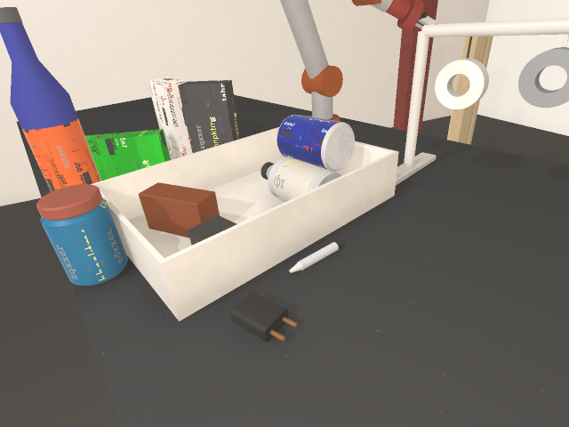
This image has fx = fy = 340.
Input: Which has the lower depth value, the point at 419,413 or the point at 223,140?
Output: point at 419,413
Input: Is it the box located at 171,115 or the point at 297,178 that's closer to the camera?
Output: point at 297,178
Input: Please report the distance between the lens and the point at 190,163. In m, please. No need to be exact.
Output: 0.58
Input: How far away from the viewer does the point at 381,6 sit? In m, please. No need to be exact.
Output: 0.98
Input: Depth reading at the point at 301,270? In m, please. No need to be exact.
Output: 0.41
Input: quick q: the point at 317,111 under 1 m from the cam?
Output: Yes.
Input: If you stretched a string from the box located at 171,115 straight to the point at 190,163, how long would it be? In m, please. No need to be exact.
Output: 0.13
